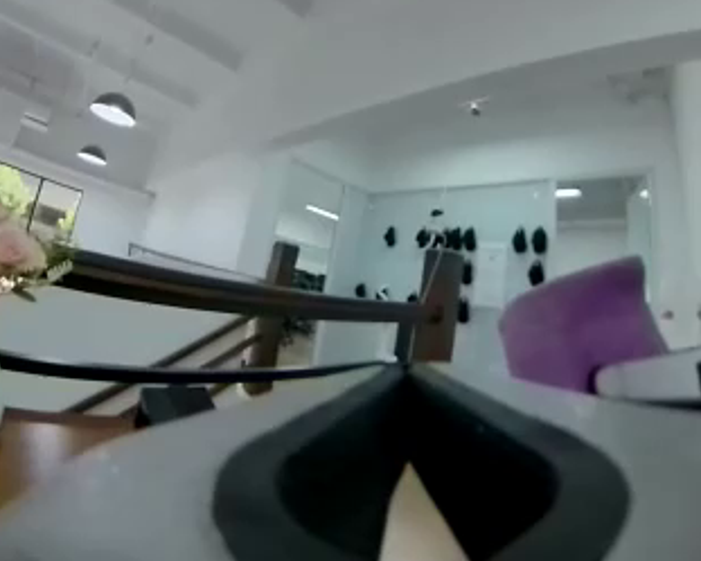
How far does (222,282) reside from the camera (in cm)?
90.8

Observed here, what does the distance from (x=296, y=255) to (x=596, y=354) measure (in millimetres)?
2715

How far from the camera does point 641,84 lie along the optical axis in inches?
96.57

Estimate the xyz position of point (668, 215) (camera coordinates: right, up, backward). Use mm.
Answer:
(3168, 494, -2508)

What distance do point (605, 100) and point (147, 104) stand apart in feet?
21.658

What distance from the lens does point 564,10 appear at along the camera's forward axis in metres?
1.202

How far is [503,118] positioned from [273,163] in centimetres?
291.7

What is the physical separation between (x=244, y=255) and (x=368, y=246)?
78.92 inches

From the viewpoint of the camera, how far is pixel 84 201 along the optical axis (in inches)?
191.06

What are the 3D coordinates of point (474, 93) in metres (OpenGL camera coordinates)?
(0.732, 1.101, -1.718)

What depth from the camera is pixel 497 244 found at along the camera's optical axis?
3930 millimetres

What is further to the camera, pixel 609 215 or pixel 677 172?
pixel 609 215

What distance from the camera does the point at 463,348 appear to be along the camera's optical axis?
4135 millimetres

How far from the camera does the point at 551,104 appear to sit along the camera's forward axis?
10.690 ft

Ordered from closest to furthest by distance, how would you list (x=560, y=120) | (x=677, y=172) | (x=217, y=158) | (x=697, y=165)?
(x=697, y=165) → (x=677, y=172) → (x=560, y=120) → (x=217, y=158)

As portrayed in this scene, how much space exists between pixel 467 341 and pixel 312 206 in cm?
266.3

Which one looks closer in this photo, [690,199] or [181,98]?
[690,199]

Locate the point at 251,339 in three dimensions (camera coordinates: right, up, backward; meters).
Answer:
(-0.764, -0.464, -2.669)

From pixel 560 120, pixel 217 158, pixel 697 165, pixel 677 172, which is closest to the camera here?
pixel 697 165

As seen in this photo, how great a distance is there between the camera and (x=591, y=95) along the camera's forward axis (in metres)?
2.958

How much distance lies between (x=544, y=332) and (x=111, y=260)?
2.717ft

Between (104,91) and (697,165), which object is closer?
(697,165)

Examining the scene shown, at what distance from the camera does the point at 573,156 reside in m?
3.147
